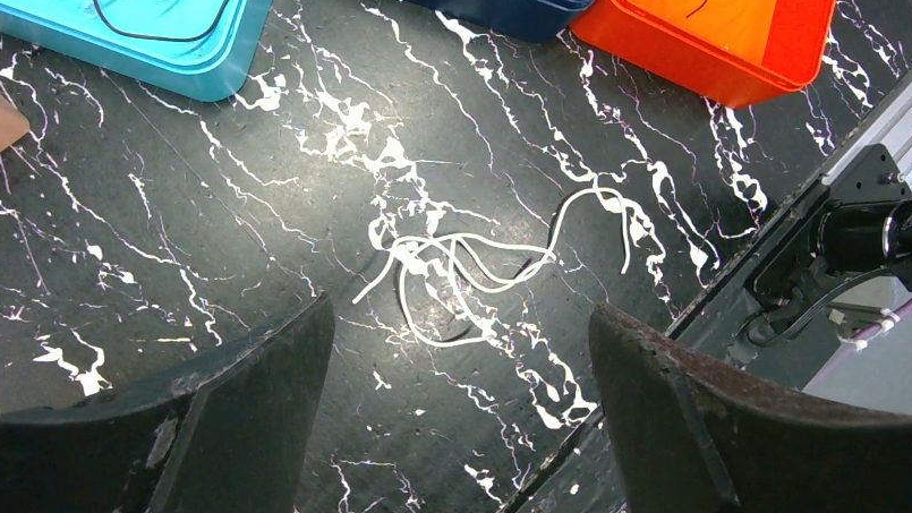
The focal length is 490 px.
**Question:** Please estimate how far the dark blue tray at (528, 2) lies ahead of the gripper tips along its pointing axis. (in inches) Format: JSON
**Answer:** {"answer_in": 9.0}

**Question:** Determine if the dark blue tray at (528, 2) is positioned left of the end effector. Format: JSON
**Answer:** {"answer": false}

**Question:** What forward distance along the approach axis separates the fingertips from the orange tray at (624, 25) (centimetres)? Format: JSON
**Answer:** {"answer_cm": 24.5}

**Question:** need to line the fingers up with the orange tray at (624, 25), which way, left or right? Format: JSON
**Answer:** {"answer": "right"}

